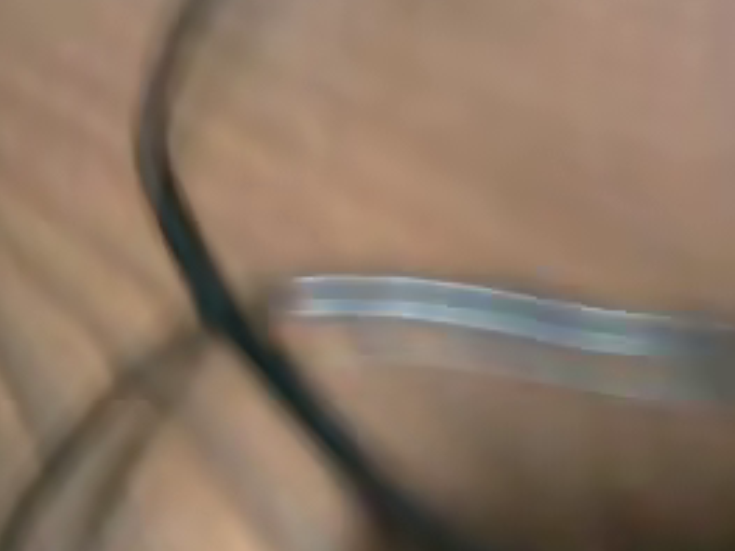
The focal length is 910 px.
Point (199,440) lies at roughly 146mm from the camera.
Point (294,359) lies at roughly 146mm from the camera.
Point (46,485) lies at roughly 151mm from the camera.
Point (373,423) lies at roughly 138mm from the camera.
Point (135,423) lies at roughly 150mm from the camera.
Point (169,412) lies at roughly 149mm from the camera.
